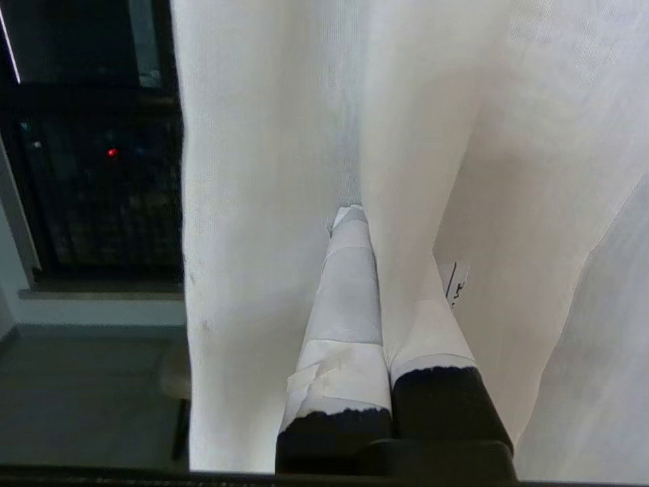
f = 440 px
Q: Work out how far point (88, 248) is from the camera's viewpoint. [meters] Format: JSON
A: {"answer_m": 2.161}
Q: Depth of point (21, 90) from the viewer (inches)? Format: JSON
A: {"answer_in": 70.2}
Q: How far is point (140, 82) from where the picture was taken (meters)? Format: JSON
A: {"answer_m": 1.803}
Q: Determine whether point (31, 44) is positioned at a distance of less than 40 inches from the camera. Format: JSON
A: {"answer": false}
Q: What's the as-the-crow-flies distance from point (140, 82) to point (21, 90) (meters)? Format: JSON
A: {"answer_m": 0.473}
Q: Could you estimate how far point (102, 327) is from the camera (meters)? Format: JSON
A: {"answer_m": 2.224}
